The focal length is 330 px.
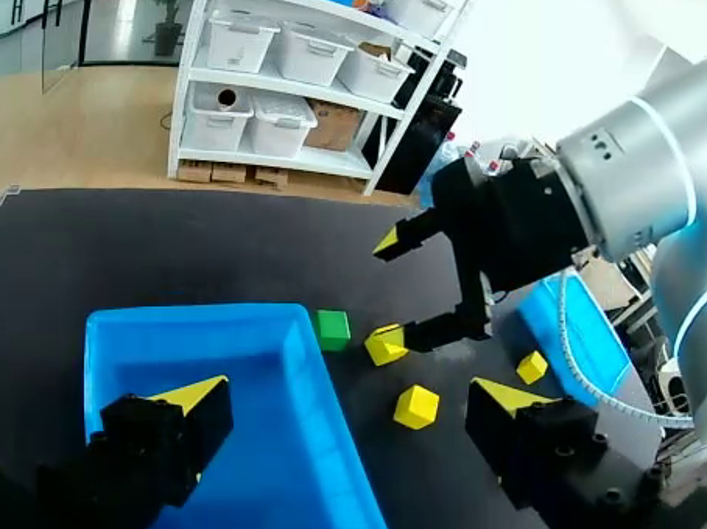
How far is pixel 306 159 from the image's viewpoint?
1.600 meters

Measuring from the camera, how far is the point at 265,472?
0.214 meters

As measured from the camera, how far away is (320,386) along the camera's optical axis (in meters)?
0.225

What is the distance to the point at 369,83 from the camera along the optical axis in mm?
1348

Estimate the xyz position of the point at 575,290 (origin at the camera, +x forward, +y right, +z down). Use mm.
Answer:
(535, 435, 51)

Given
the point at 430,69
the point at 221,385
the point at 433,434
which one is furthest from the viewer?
the point at 430,69

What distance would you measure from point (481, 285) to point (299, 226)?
0.862ft

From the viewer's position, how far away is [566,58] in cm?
209.6

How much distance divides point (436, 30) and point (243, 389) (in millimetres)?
1607

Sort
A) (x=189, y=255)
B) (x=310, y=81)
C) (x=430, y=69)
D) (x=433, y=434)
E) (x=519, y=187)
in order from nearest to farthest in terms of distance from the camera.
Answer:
(x=519, y=187) → (x=433, y=434) → (x=189, y=255) → (x=310, y=81) → (x=430, y=69)

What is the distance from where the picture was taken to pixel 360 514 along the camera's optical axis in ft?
0.581

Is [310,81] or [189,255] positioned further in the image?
[310,81]

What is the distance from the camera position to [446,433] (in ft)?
0.996

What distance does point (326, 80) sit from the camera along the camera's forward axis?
50.32 inches

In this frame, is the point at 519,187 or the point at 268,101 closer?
the point at 519,187

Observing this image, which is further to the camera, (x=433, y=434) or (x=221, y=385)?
(x=433, y=434)

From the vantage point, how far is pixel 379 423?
28.6 cm

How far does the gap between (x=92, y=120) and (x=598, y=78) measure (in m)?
4.337

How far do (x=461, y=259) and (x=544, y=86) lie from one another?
10.263 ft

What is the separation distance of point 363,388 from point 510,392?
0.770 feet

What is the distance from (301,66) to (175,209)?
1.141 metres

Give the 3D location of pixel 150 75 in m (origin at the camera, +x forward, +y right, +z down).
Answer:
(1.939, -1.630, -1.526)

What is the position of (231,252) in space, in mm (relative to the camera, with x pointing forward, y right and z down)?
(347, -136, -13)
